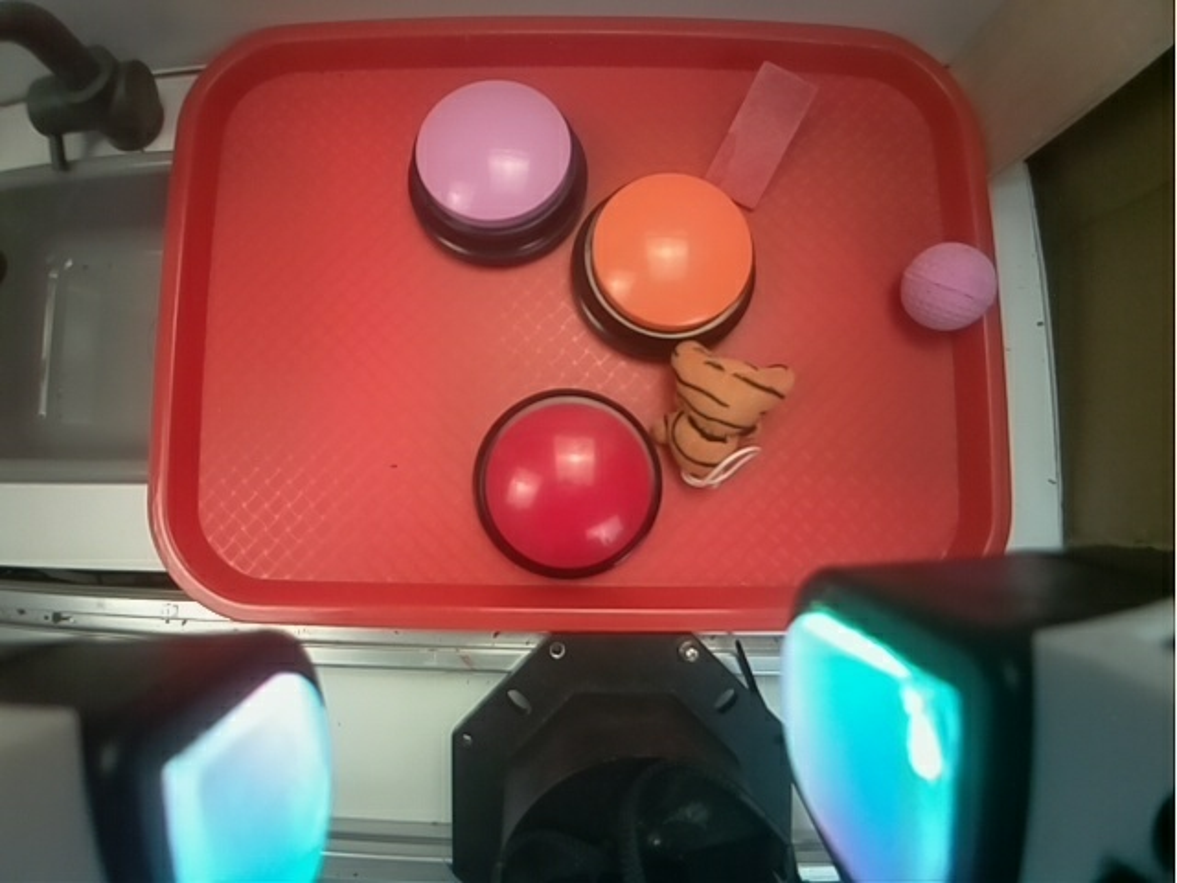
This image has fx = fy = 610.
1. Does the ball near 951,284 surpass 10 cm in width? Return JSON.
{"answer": false}
